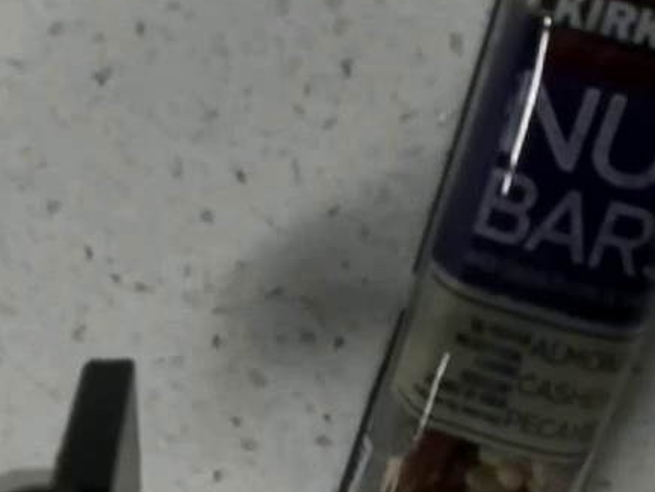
In this image, the depth of pixel (x=531, y=400) is roughly 16.8 centimetres.
The camera is separated from pixel (x=185, y=67) by 17.0 centimetres.
The camera sees pixel (x=103, y=249) at a depth of 18.0 centimetres.
From the camera's viewpoint, the farther of pixel (x=592, y=300) and pixel (x=21, y=411) is pixel (x=21, y=411).
In camera coordinates, pixel (x=389, y=279) has a depth of 18.3 centimetres.
Pixel (x=325, y=411) appears at a camera distance of 19.1 centimetres.
